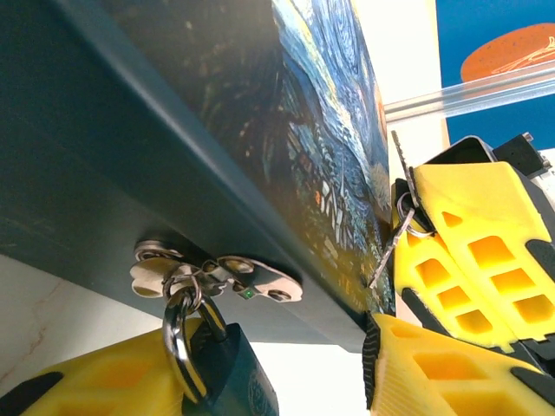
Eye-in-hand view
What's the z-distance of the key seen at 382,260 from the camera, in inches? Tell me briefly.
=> 4.3 in from the camera.
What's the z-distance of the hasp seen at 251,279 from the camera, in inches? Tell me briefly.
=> 2.6 in from the camera.
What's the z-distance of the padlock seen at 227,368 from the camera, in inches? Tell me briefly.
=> 2.8 in from the camera.
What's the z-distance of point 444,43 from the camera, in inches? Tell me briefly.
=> 20.2 in from the camera.
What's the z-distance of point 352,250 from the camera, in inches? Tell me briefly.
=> 3.4 in from the camera.
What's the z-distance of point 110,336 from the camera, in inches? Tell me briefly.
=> 4.1 in from the camera.
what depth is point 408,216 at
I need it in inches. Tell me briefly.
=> Depth: 4.2 in.
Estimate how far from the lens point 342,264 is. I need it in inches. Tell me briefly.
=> Maybe 3.1 in.
